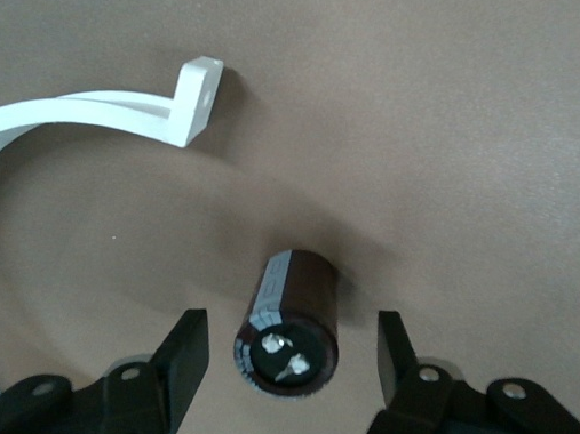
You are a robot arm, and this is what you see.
I'm curious how long the capacitor is. Use a full sentence. Lengthwise, the capacitor comes in at around 48 millimetres.
Is the capacitor small enough across to fit a 57 millimetres opening? yes
If I'm looking through this camera, how far away is the capacitor? Use a full sentence. The estimated depth of the capacitor from the camera is 120 millimetres.
